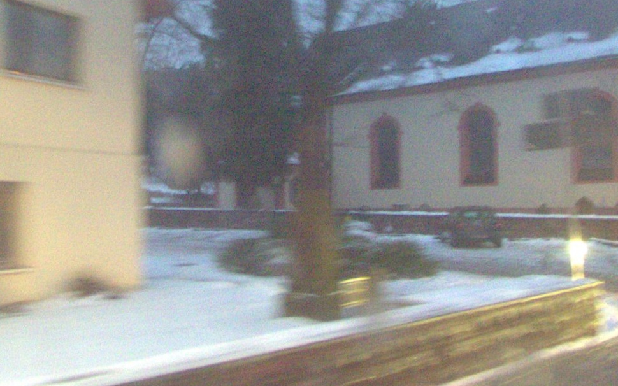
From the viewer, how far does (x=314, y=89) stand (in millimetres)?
14569

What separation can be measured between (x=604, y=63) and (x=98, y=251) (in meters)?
30.4

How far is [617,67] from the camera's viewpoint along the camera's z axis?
3368cm

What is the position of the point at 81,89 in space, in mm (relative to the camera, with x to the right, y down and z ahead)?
(-3676, -1624, 9840)

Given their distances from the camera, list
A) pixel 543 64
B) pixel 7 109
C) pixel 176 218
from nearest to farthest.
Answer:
pixel 7 109 → pixel 543 64 → pixel 176 218

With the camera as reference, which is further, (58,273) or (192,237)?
(192,237)

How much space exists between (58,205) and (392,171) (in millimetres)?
32115

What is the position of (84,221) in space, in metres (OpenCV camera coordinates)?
(-3.63, 0.45, 9.80)

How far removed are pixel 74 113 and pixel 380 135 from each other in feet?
105

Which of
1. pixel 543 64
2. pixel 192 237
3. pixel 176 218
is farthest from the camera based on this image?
pixel 176 218

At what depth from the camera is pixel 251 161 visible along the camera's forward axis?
113 ft

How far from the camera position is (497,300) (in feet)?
19.4

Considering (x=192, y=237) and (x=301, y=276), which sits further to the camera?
(x=192, y=237)

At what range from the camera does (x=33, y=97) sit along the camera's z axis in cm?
905

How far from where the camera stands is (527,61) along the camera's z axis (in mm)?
35819

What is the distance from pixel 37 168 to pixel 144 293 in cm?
259

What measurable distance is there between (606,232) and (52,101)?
22297mm

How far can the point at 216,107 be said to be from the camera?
3547 cm

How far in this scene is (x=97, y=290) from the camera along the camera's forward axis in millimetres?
9473

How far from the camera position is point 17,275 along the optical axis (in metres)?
8.66

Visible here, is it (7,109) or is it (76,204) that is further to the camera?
(76,204)

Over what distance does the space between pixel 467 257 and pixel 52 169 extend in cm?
1334

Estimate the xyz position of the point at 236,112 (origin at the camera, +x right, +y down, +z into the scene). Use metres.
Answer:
(-4.06, -4.29, 34.85)
